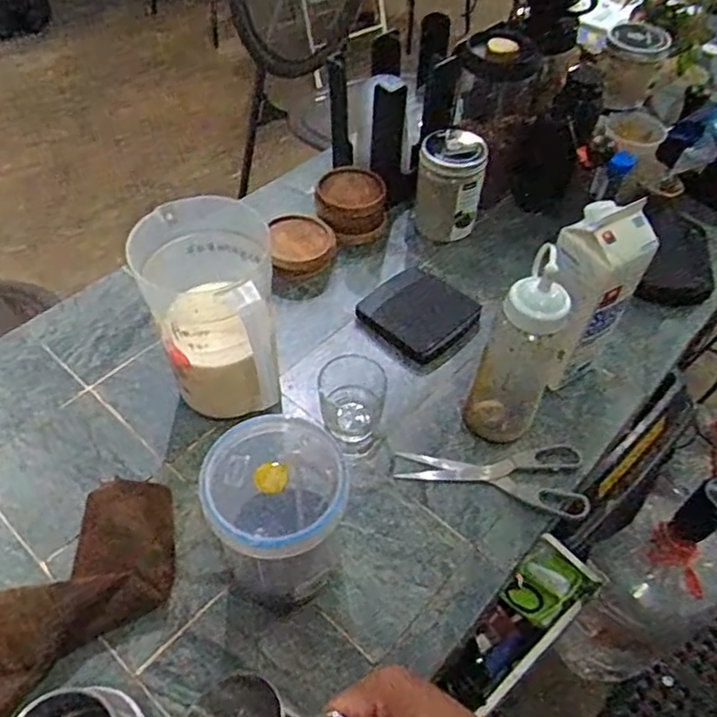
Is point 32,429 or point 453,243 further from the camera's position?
point 453,243

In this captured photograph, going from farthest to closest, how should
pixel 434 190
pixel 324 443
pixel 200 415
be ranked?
1. pixel 434 190
2. pixel 200 415
3. pixel 324 443

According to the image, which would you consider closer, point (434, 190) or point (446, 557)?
point (446, 557)

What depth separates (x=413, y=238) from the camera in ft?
3.160

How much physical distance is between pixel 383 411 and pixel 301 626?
24.8 cm

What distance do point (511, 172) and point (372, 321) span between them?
1.287ft

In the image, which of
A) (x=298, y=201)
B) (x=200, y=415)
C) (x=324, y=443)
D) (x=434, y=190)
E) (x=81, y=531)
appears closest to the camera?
(x=324, y=443)

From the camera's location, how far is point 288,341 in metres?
0.833

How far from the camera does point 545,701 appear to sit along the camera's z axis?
1.451 meters

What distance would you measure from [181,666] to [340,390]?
12.88 inches

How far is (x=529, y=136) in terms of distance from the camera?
931 millimetres

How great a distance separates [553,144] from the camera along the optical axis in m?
0.898

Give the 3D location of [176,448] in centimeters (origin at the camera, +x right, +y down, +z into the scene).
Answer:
(-19.9, 9.8, 70.6)

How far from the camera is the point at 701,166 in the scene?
0.987 metres

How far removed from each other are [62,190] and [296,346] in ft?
6.018

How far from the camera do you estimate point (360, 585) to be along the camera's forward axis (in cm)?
62.0

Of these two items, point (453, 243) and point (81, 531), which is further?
point (453, 243)

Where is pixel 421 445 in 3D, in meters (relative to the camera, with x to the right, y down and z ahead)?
(0.070, 0.097, 0.721)

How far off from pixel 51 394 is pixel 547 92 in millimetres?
786

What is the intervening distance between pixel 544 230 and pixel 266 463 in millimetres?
714

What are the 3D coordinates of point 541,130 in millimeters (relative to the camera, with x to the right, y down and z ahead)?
(257, -321, 905)

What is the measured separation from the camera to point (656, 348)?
81.4 centimetres

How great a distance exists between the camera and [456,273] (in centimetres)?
89.7
